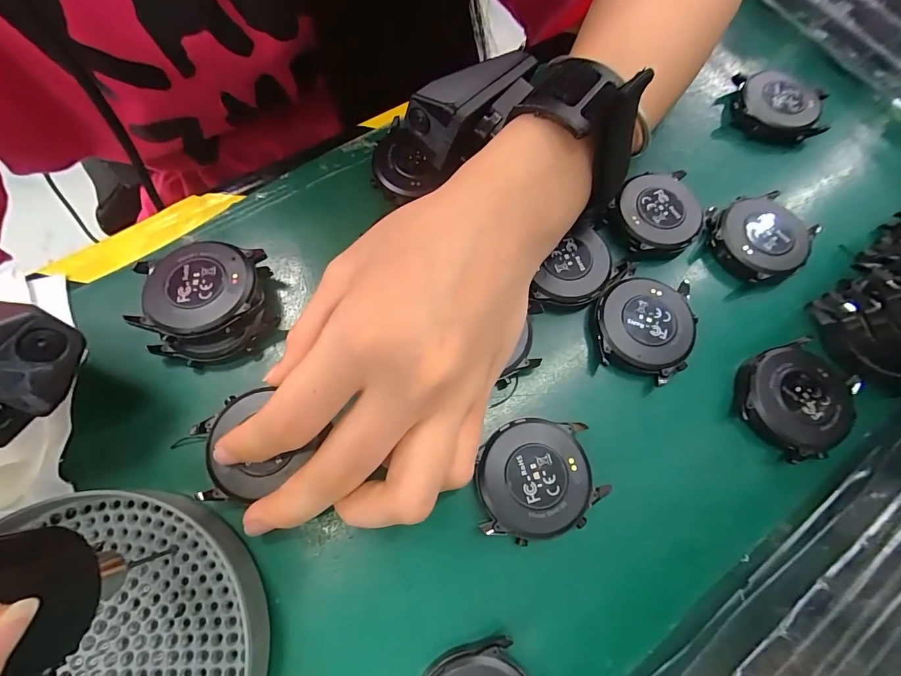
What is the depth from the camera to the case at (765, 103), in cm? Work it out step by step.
Edge pixels: (732, 82), (830, 128)
Physical size parallel to the image plane ≈ 6.2 cm
Apparent size = sqrt((830 - 732)^2 + (128 - 82)^2) = 108 px
Focal length ≈ 410 px
Depth = focal length * physical size / apparent size = 410 * 6.2 / 108 = 23.5 cm
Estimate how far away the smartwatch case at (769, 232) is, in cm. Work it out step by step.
Edge pixels: (706, 227), (820, 227)
Physical size parallel to the image plane ≈ 5.8 cm
Apparent size = 820 - 706 = 114 px
Depth = focal length * physical size / apparent size = 410 * 5.8 / 114 = 20.9 cm
